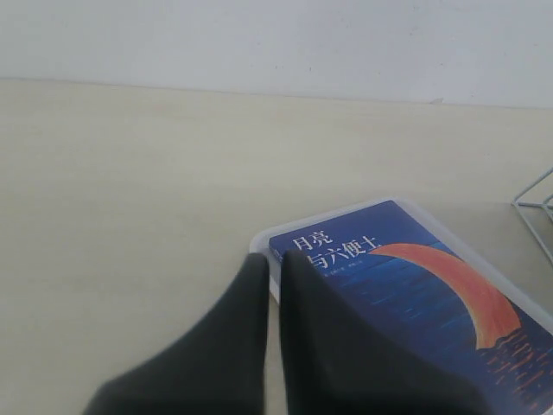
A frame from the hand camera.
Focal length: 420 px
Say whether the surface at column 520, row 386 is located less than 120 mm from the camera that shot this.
No.
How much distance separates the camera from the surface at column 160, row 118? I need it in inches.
Depth: 22.6 in.
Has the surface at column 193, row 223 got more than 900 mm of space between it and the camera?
No.
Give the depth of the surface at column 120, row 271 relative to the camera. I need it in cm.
Close to 34.7 cm.
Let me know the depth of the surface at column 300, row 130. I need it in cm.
58.7 cm from the camera.
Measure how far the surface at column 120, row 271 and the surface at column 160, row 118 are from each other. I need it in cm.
They're about 28.0 cm apart.
